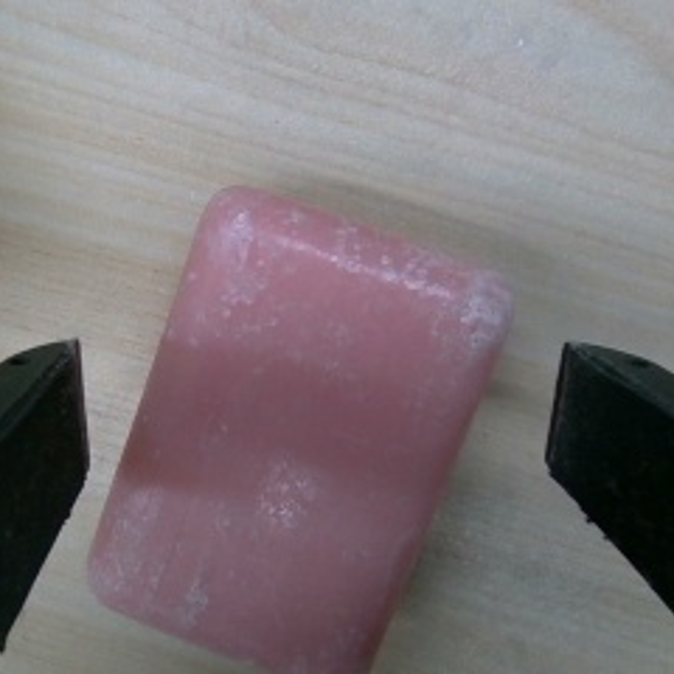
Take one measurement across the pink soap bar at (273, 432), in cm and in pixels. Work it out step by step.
Physical size: about 4.3 cm
Edge pixels: (147, 387), (441, 492)
Size in pixels = sqrt((441 - 147)^2 + (492 - 387)^2) = 312 px
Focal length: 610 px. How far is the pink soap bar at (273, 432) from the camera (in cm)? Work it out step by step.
Depth = focal length * physical size / size in pixels = 610 * 4.3 / 312 = 8.4 cm
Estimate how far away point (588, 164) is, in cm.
11.6
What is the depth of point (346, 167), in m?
0.12
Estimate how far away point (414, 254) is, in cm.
8.1
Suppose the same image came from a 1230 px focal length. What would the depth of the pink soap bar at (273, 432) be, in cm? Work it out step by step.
Depth = focal length * physical size / size in pixels = 1230 * 4.3 / 312 = 17.0 cm
